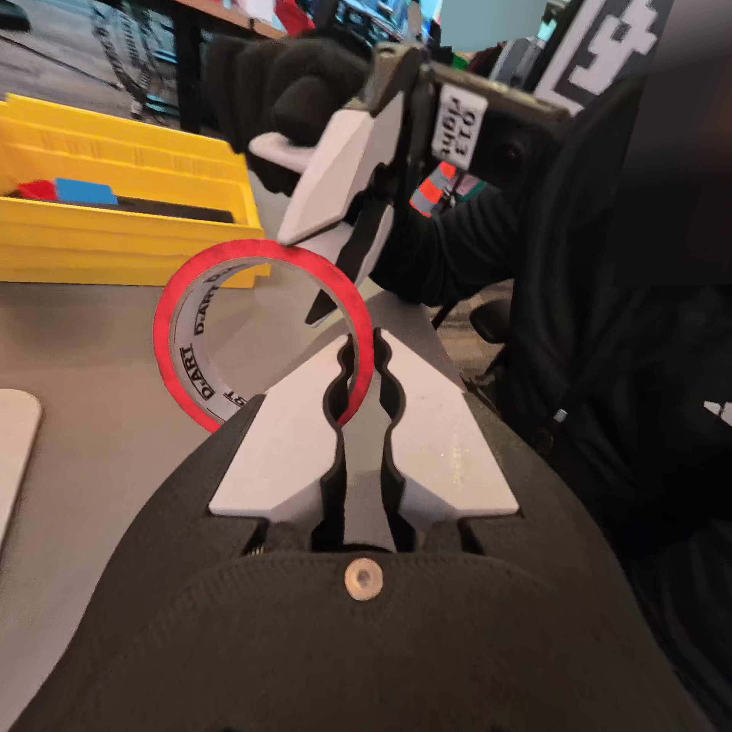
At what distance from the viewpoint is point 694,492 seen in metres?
0.266

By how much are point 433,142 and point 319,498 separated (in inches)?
9.21

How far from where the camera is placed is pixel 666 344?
0.882 feet

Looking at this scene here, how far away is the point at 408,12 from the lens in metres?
3.295

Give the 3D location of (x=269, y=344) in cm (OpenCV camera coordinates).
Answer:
(-12.1, -2.7, 38.6)

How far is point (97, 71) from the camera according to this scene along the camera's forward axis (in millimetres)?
2207

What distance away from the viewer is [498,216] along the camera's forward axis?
383 mm

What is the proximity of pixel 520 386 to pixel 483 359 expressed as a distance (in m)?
1.338

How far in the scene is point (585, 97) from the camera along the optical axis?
52.2 cm

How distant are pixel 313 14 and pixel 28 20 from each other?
2.387 meters

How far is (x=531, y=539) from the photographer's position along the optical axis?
0.058 metres

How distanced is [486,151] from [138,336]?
1.206 ft

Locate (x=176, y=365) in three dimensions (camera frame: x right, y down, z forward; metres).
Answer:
(-0.083, 0.000, 0.135)

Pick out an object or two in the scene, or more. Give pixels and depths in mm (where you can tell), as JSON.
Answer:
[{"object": "red tape roll", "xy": [206, 328]}, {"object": "grey table", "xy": [79, 356], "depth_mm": 303}]

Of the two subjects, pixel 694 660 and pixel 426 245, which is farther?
pixel 426 245

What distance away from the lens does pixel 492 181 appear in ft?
0.653

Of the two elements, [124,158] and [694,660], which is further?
[124,158]

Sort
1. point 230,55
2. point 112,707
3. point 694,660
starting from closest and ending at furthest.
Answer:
point 112,707, point 230,55, point 694,660
